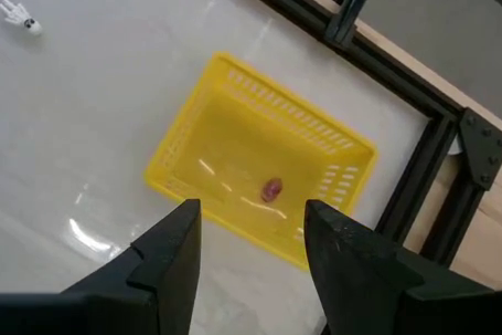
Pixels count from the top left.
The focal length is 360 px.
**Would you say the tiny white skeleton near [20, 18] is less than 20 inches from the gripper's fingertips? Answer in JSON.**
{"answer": true}

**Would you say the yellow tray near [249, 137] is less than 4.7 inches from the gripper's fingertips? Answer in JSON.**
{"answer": false}

